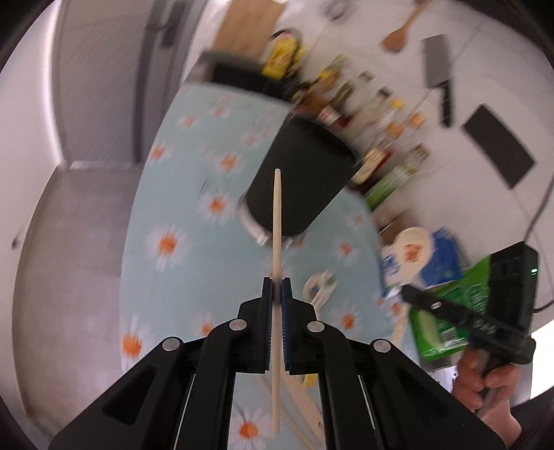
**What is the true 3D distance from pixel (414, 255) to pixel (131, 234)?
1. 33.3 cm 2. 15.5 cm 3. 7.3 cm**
1

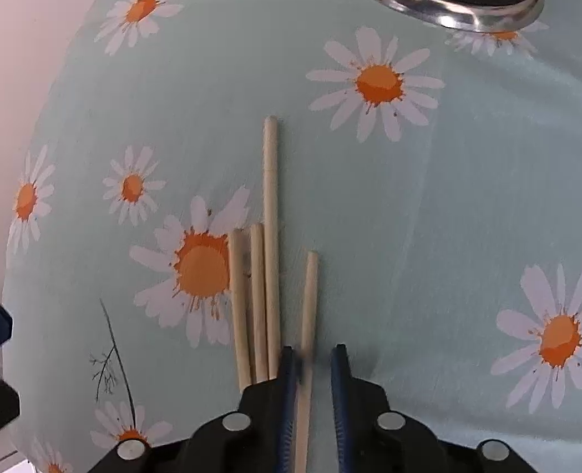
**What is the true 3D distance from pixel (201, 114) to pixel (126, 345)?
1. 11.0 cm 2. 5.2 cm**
1

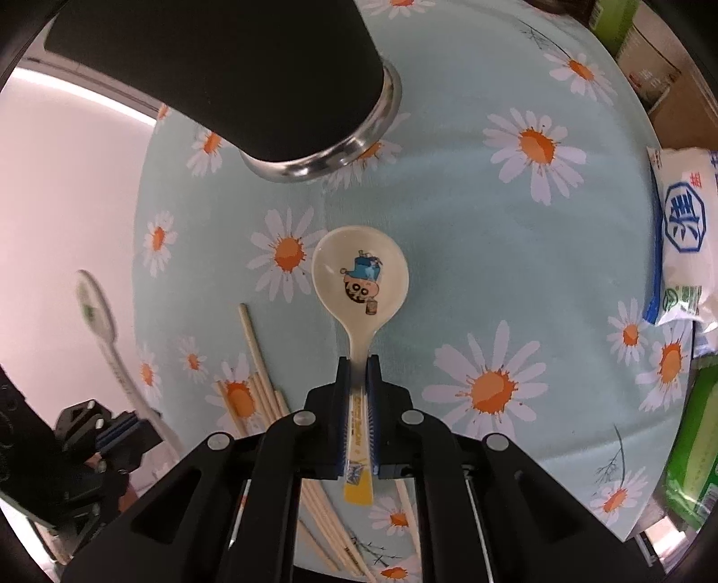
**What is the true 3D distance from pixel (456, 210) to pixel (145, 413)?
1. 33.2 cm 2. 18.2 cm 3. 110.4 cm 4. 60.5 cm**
2

